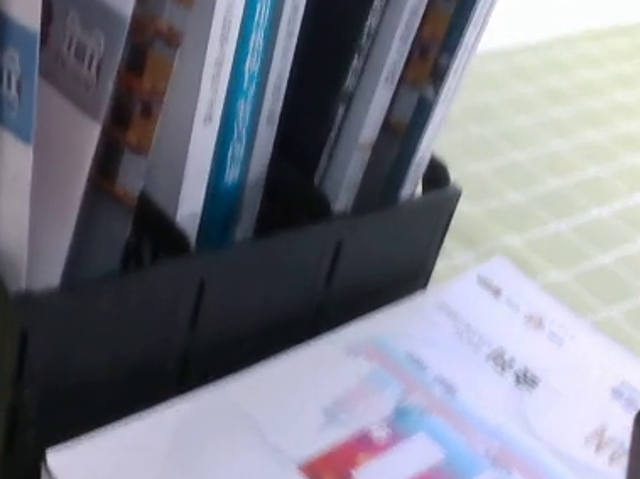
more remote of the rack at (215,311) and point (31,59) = rack at (215,311)
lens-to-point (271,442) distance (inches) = 19
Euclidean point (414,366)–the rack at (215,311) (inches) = 5
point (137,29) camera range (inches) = 15
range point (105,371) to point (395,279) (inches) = 7
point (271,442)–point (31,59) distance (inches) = 8
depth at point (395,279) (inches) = 22
